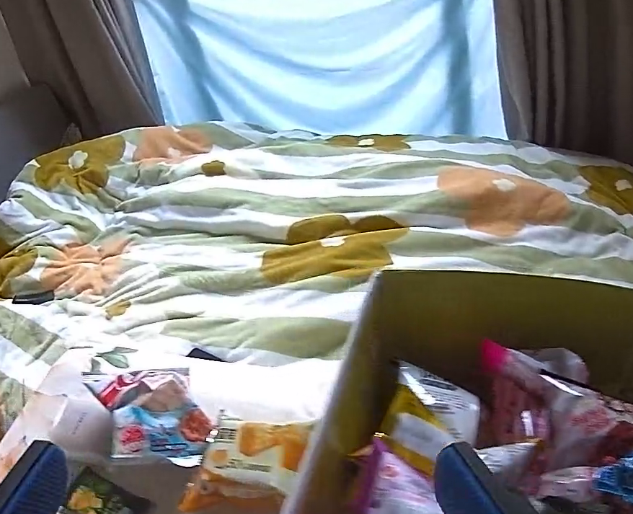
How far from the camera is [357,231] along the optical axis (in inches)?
37.01

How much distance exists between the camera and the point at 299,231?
957mm

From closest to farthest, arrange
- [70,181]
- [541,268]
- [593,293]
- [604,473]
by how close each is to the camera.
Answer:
[604,473] < [593,293] < [541,268] < [70,181]

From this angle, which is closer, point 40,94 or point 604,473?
point 604,473

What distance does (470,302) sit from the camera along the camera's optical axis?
1.159 ft

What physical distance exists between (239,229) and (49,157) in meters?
0.765

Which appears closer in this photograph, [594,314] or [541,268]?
[594,314]

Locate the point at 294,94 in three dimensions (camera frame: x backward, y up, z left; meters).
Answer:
(-1.555, 0.599, 0.065)

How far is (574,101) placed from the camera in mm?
1148

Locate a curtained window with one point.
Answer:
[319,40]

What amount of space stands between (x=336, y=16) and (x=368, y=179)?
0.706 m

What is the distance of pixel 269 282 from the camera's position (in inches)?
33.81

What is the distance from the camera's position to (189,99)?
64.64 inches

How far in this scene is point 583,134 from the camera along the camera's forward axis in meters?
1.205

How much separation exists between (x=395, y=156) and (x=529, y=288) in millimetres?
815

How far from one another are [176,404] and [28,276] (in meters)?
0.850

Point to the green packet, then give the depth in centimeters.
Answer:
(106, 504), 33.5 centimeters

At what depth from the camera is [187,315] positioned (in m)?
0.832

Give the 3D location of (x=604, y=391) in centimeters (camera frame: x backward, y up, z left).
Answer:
(-33.7, -11.0, -27.6)
